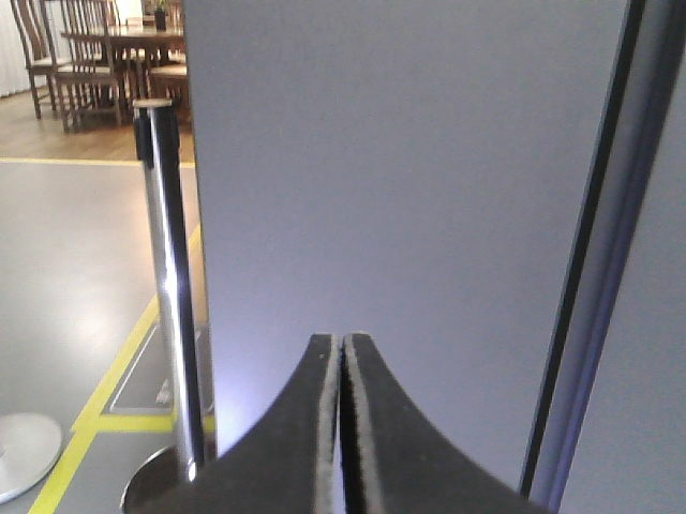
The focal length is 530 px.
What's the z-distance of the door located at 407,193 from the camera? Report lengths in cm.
The camera is 52.5 cm from the door located at 407,193.
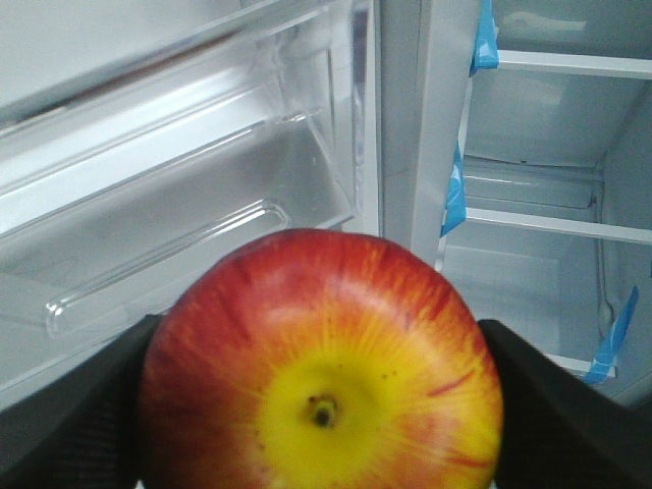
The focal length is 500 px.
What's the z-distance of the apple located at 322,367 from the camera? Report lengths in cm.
The camera is 8.6 cm from the apple located at 322,367.
